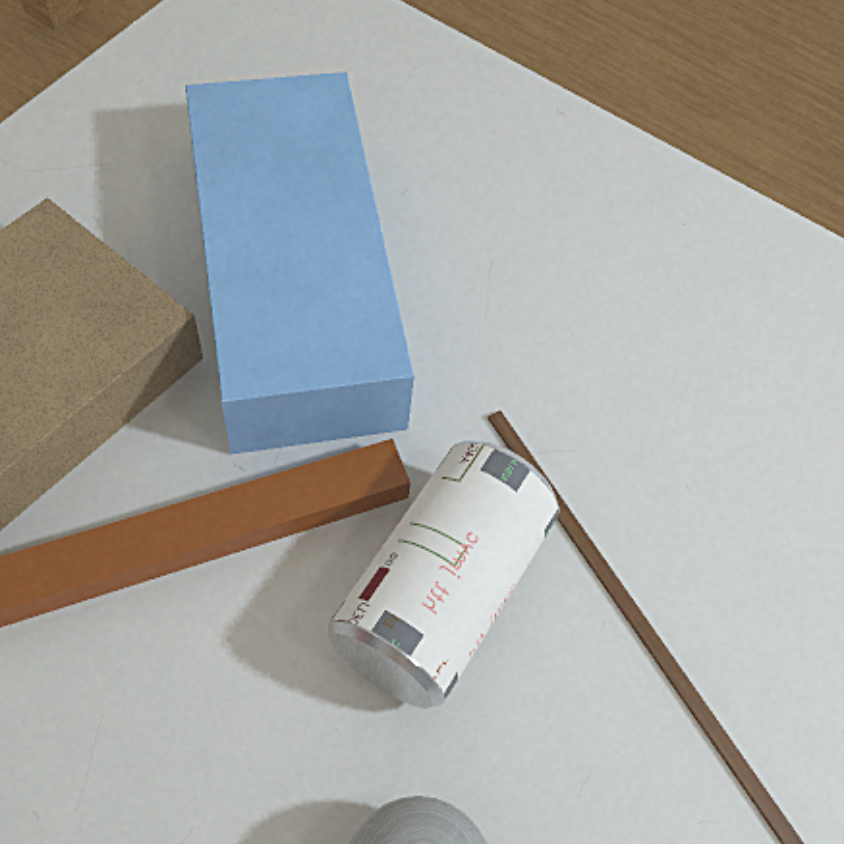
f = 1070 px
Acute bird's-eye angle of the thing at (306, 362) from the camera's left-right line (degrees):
79°
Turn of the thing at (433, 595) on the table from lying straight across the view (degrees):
58°
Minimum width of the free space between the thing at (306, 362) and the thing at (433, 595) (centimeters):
3.7 cm
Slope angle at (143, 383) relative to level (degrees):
90°
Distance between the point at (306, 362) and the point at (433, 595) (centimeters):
14.4 cm
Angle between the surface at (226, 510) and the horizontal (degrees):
0°
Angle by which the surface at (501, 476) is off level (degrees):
2°
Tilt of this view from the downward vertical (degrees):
29°
